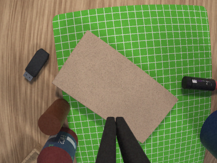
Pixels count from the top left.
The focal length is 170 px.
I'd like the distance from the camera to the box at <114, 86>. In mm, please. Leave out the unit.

206

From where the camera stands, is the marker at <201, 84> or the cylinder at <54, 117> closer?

cylinder

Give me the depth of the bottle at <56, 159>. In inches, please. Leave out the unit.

6.6

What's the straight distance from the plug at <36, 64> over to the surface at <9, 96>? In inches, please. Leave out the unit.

2.9

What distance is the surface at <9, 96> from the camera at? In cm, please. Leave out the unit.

22.8

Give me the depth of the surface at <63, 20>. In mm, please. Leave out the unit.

213

